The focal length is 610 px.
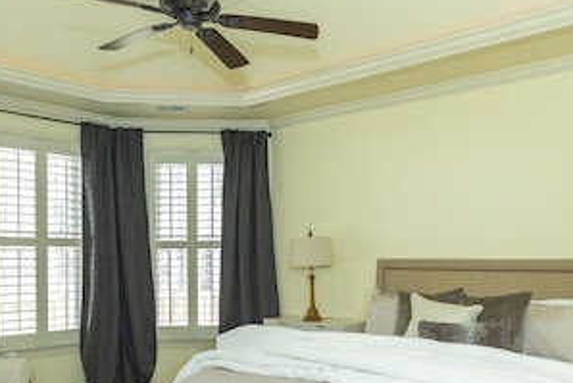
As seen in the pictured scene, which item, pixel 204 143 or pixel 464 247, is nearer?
pixel 464 247

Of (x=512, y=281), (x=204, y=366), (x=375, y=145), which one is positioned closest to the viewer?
(x=204, y=366)

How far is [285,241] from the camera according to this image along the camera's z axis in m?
6.16

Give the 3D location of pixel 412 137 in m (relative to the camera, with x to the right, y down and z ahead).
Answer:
(1.09, -0.44, 5.18)

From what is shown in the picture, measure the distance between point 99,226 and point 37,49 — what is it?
1597 millimetres

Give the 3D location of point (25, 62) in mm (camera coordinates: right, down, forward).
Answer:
(-2048, -993, 5255)

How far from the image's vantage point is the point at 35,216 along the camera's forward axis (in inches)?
227

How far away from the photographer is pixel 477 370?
255 cm

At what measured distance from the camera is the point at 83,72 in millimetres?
5572

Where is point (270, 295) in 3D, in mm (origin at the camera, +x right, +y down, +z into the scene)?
(-147, 1045, 6009)

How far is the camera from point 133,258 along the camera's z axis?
595 cm

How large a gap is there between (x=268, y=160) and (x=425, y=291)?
89.8 inches

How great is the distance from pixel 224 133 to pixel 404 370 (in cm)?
397

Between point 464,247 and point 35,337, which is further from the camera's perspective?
point 35,337

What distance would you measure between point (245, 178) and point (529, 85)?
9.31ft

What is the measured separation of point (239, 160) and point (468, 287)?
8.71ft

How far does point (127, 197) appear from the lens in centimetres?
605

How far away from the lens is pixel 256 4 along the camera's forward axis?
4.81 metres

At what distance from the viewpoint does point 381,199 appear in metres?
5.37

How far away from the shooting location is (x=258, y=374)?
10.5 ft

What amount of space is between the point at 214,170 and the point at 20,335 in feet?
7.70

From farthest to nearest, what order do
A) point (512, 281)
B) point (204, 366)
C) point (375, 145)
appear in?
point (375, 145) > point (512, 281) > point (204, 366)

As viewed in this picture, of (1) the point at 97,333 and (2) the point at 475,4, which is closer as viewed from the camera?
(2) the point at 475,4
